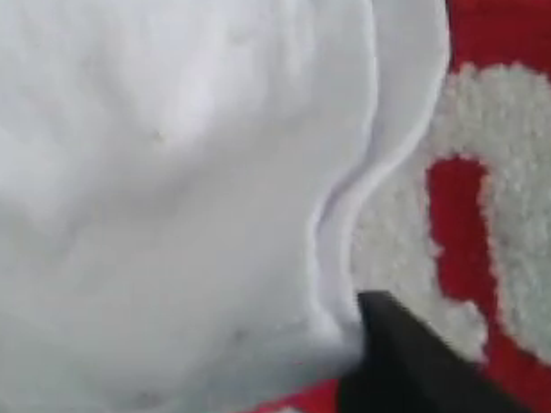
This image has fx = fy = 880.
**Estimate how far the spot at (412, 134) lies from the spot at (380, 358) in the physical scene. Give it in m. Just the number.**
0.045

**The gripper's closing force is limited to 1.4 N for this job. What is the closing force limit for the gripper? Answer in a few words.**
1.4 N

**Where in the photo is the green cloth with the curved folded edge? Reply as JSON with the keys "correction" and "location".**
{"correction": "the cloth with the curved folded edge is white, not green", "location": "left and centre"}

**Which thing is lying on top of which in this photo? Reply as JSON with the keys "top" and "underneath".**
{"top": "white cloth", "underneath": "red and white textured fabric"}

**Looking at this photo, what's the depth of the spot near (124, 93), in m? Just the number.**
0.150

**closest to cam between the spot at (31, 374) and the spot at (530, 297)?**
spot at (530, 297)

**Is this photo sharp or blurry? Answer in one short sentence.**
The photo is rather blurry and soft.

